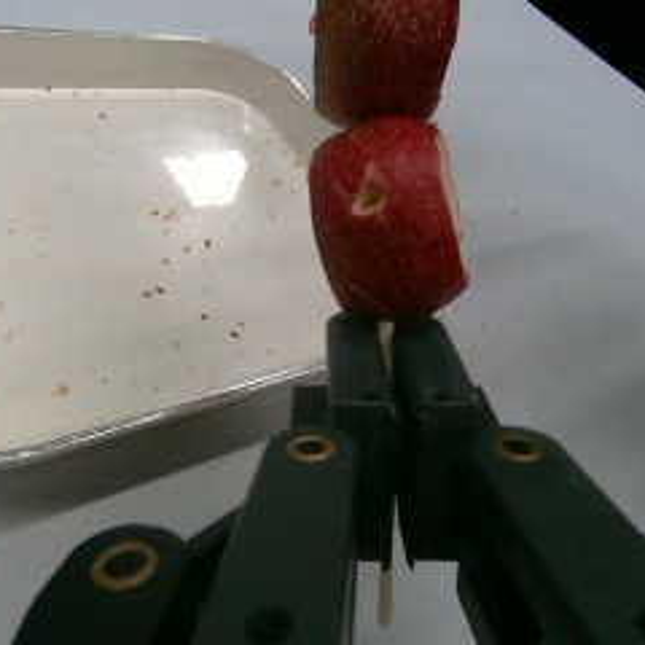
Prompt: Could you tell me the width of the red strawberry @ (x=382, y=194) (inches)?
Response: 1.0 in.

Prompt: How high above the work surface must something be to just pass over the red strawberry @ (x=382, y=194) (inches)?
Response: 3.0 in.

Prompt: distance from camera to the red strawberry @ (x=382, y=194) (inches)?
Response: 3.8 in.

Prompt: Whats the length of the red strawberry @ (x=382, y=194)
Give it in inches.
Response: 1.4 in.

